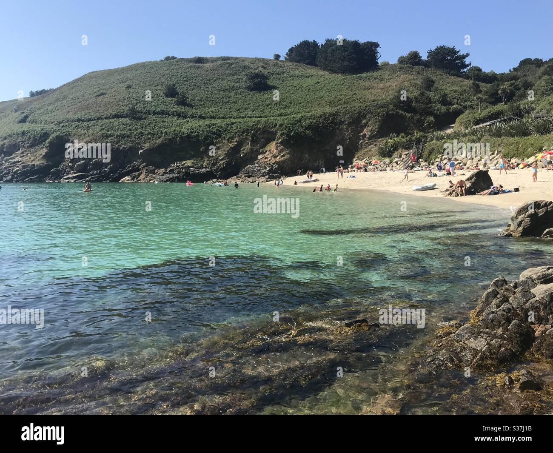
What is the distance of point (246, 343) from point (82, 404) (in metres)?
2.99

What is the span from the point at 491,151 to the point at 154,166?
176 feet

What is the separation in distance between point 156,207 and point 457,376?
29089 millimetres

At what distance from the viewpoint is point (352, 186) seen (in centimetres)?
4650

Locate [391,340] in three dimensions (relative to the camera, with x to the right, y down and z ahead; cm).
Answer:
(228, 226, 738)

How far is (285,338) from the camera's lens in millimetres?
7566

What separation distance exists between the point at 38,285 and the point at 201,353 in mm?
7116

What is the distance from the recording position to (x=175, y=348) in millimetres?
7297

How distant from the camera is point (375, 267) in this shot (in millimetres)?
12891

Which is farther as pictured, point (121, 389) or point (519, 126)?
point (519, 126)

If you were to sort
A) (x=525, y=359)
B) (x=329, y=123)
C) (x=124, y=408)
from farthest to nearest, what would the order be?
(x=329, y=123) → (x=525, y=359) → (x=124, y=408)

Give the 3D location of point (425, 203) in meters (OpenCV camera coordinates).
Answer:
(12.08, -1.90, 30.36)

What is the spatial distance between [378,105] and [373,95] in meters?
9.84

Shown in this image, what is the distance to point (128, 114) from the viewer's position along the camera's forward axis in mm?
78562

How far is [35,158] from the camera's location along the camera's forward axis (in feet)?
240

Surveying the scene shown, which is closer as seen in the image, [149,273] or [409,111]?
[149,273]

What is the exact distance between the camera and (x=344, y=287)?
10828 mm

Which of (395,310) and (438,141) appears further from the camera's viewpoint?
(438,141)

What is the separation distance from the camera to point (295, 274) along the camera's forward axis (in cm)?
1218

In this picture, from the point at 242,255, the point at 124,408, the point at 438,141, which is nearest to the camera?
the point at 124,408

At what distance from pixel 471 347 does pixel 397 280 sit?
460 centimetres

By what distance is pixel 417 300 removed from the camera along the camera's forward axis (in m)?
9.59

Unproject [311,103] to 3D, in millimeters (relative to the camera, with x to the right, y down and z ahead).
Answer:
(7254, -25413, 77250)
